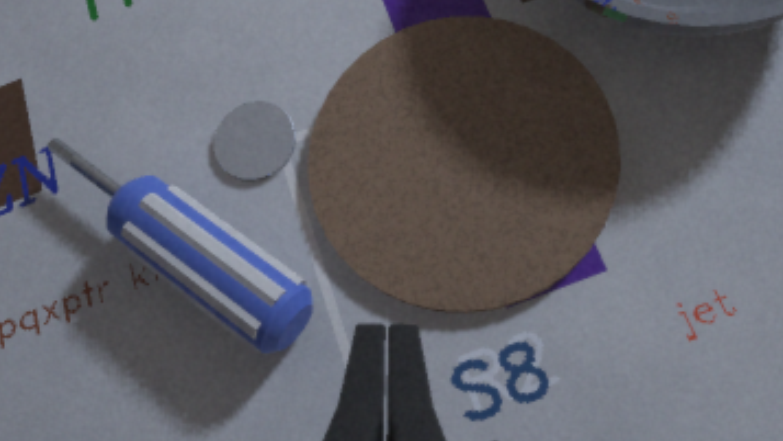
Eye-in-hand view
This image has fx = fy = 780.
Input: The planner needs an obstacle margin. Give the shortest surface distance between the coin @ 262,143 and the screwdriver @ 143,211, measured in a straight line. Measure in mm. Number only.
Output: 14
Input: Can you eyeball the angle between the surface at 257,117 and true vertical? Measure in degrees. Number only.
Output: 90
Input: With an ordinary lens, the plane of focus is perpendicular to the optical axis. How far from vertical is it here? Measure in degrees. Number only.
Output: 73
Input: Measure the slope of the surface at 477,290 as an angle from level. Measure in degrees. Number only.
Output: 0
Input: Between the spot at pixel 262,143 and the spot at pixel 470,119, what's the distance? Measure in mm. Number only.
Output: 61
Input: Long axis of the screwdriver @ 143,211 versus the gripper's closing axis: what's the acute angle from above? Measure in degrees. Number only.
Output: 35
